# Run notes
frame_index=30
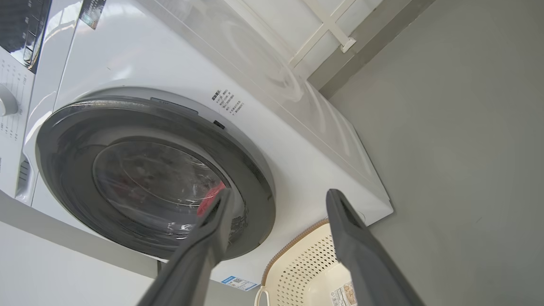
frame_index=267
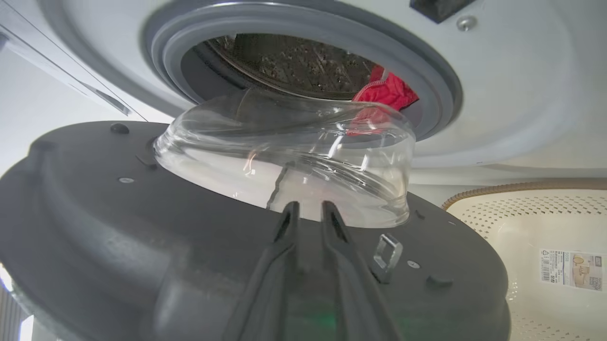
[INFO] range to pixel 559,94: 14 centimeters
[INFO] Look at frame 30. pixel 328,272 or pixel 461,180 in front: pixel 461,180
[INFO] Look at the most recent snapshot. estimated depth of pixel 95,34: 18 centimeters
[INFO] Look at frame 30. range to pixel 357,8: 108 centimeters
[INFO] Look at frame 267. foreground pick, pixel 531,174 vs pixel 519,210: pixel 531,174
